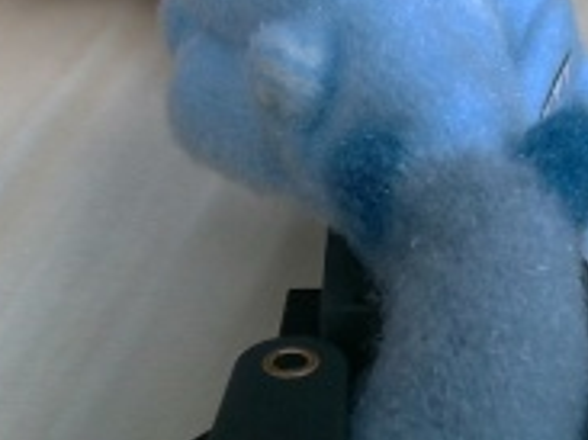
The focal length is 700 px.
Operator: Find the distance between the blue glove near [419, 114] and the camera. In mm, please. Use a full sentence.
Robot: In camera coordinates, the blue glove near [419, 114] has a depth of 83 mm.
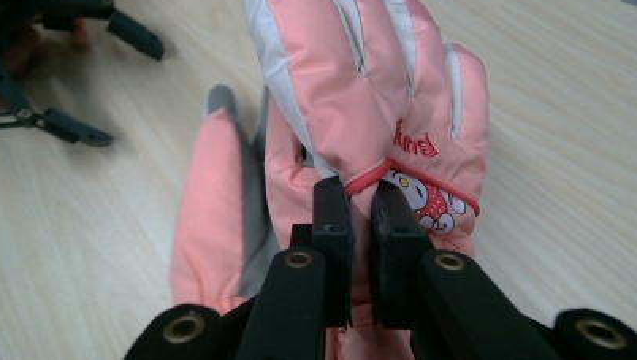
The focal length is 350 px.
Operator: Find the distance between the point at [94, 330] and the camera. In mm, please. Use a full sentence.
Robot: In camera coordinates, the point at [94, 330] has a depth of 206 mm.
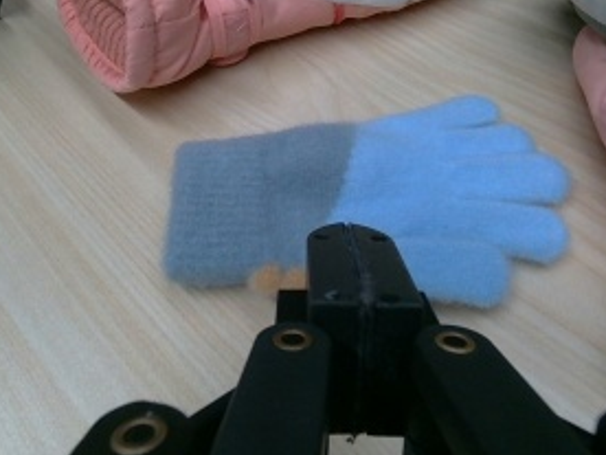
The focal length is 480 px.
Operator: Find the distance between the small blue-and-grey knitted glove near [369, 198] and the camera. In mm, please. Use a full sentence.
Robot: In camera coordinates, the small blue-and-grey knitted glove near [369, 198] has a depth of 162 mm.
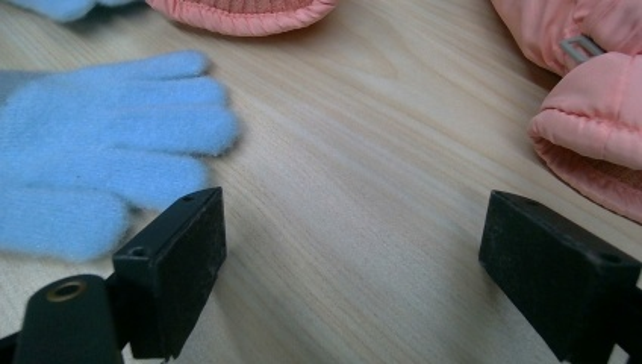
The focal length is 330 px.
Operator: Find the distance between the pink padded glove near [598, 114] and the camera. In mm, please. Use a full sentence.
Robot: In camera coordinates, the pink padded glove near [598, 114] has a depth of 91 mm.
